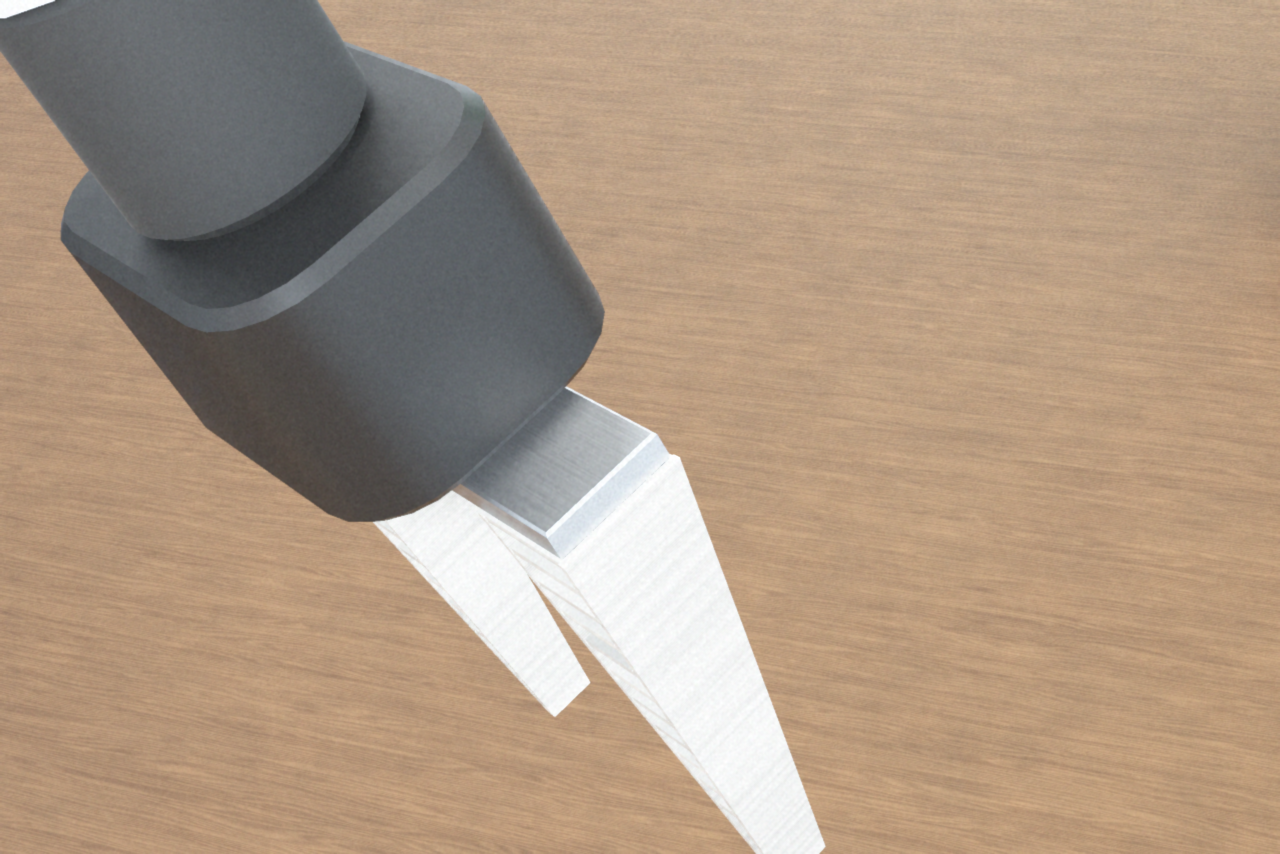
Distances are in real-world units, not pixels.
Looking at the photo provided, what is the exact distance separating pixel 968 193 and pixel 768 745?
262.0 cm

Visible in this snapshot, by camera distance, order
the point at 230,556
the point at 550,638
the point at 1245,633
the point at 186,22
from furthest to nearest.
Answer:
the point at 230,556 → the point at 1245,633 → the point at 550,638 → the point at 186,22

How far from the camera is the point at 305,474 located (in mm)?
358

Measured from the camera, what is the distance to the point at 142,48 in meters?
0.327

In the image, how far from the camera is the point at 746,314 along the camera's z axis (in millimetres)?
2748

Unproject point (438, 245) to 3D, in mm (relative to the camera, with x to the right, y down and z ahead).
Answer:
(-30, -27, 341)

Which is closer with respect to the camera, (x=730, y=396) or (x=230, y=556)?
(x=230, y=556)

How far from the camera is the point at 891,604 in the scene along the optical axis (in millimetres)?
2225

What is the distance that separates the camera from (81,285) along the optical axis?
298.5 centimetres

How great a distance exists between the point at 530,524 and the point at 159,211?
0.074 metres

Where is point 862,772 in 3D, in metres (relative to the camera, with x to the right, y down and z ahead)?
(0.197, 0.306, 2.019)

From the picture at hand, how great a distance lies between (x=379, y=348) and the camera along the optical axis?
0.341 metres

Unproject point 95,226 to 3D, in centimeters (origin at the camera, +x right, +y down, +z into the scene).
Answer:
(-8.9, -3.3, 37.2)

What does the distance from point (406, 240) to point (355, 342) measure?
0.056ft

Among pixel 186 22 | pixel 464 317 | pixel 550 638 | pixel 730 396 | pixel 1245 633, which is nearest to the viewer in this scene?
pixel 186 22

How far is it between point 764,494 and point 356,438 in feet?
6.801

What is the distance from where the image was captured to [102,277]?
36.9cm

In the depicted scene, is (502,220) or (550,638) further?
(550,638)

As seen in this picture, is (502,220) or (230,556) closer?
(502,220)

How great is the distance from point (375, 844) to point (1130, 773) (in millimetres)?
662

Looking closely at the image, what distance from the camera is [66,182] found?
3271mm

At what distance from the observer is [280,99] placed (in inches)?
13.37

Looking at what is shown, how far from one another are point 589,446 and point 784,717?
176.7 cm
